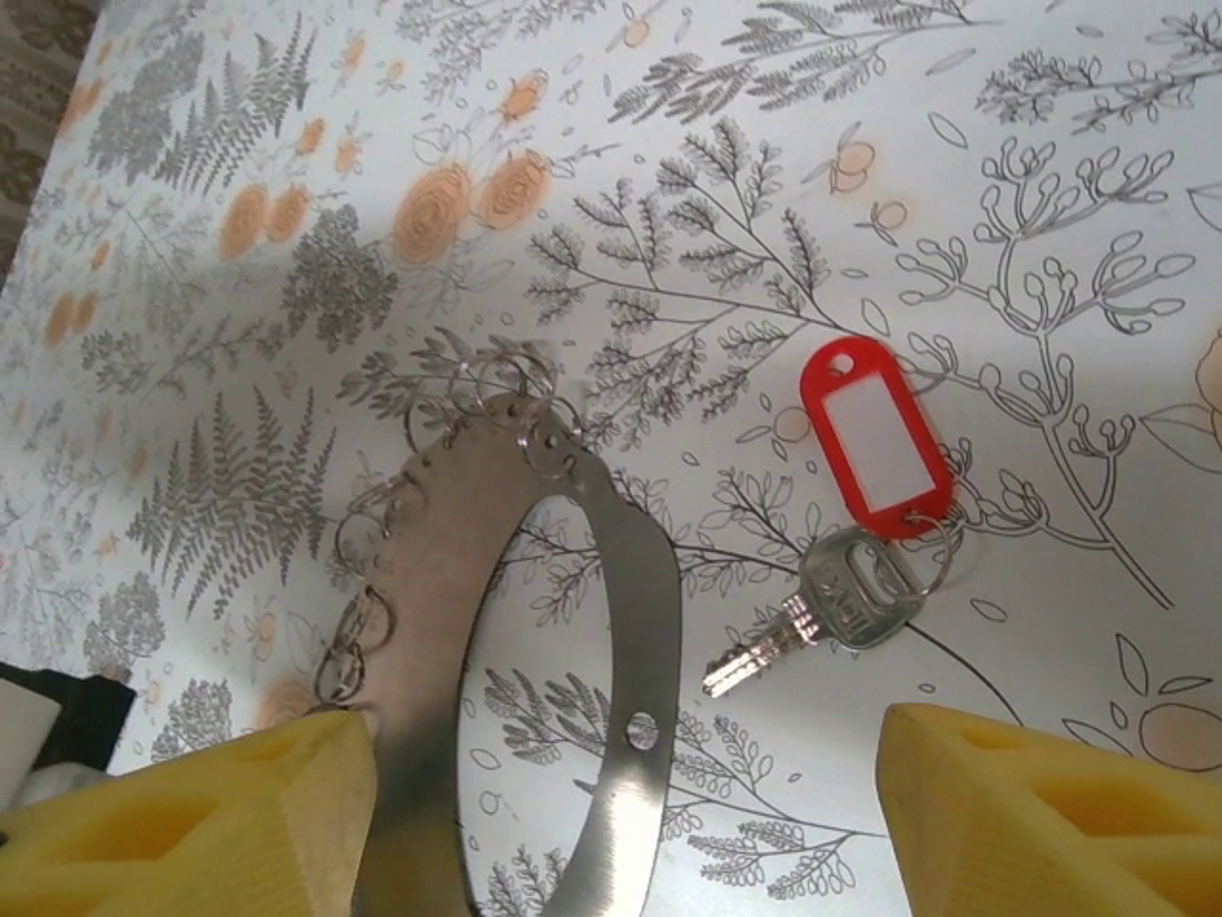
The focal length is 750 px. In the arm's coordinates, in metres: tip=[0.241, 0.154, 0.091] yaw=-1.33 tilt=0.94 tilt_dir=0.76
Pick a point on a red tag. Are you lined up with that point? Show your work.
Red tag: pixel (877, 426)
Spot straight below the gripper: (836, 728)
Offset right in the picture ≈ 0.017 m
Offset up in the picture ≈ 0.063 m
Picture right, in the arm's axes = (cos(yaw), sin(yaw)) = (cos(-1.33), sin(-1.33)) = (0.238, -0.971)
Picture up, in the arm's axes = (-sin(yaw), cos(yaw)) = (0.971, 0.238)
Move = offset right × picture right + offset up × picture up = 0.017 × (0.238, -0.971) + 0.063 × (0.971, 0.238) = (0.065, -0.002) m
Goal = tip + move = (0.241, 0.154) + (0.065, -0.002) = (0.306, 0.152) m
Distance to move = √(0.065² + (-0.002)²) = 0.065 m
Lined up (within 0.02 m)? 0.065 ≥ 0.02, so no
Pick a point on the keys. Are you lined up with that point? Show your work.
Keys: pixel (841, 602)
Spot straight below the gripper: (836, 728)
Offset right in the picture ≈ 0.004 m
Offset up in the picture ≈ 0.026 m
Picture right, in the arm's axes = (cos(yaw), sin(yaw)) = (cos(-1.33), sin(-1.33)) = (0.238, -0.971)
Picture up, in the arm's axes = (-sin(yaw), cos(yaw)) = (0.971, 0.238)
Move = offset right × picture right + offset up × picture up = 0.004 × (0.238, -0.971) + 0.026 × (0.971, 0.238) = (0.026, 0.002) m
Goal = tip + move = (0.241, 0.154) + (0.026, 0.002) = (0.267, 0.156) m
Distance to move = √(0.026² + 0.002²) = 0.026 m
Lined up (within 0.02 m)? 0.026 ≥ 0.02, so no
